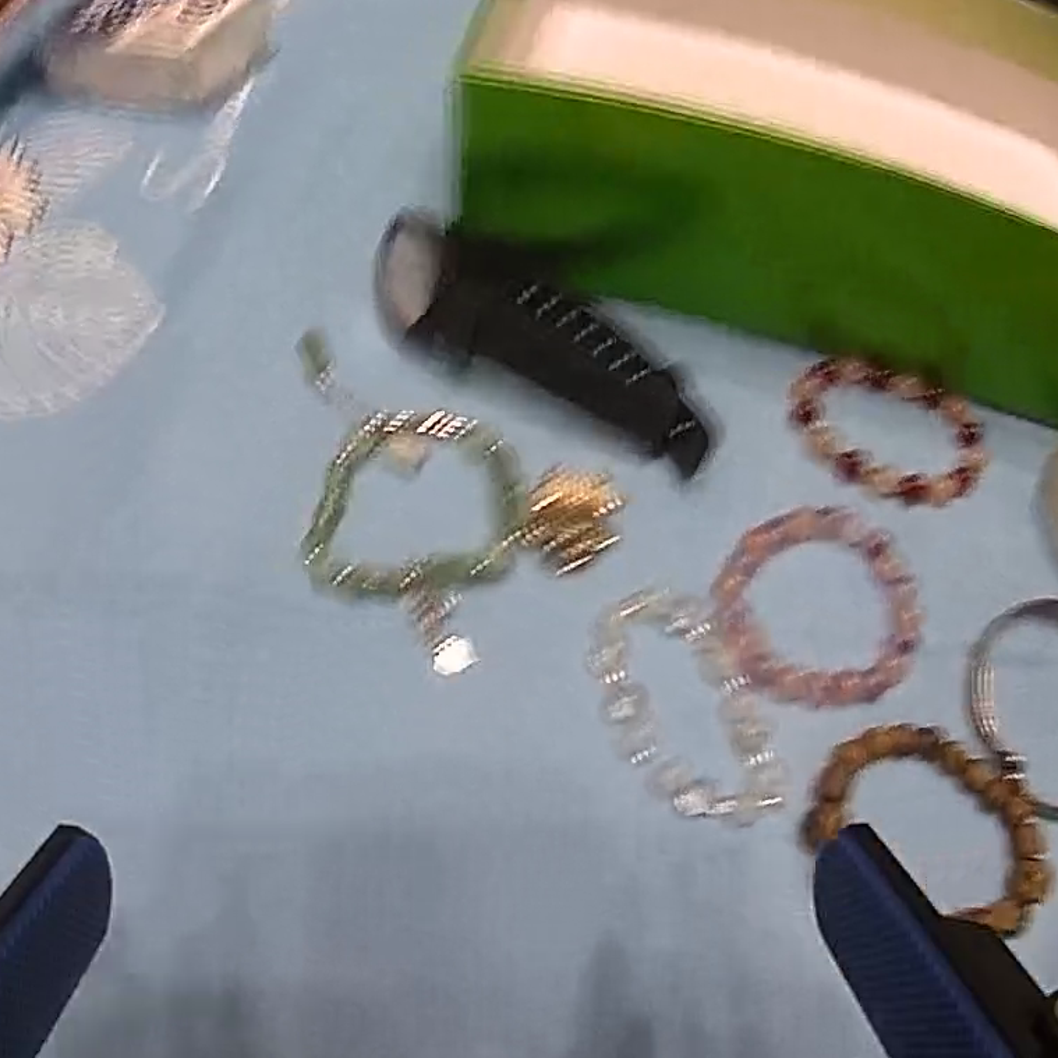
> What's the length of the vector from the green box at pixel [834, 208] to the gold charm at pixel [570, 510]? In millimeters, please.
I get 107 millimeters.
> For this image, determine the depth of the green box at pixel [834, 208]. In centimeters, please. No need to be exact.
Its depth is about 19 centimeters.
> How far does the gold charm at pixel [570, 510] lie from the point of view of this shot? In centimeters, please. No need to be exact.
That's 20 centimeters.
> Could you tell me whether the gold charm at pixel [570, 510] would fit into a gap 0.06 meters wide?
Yes
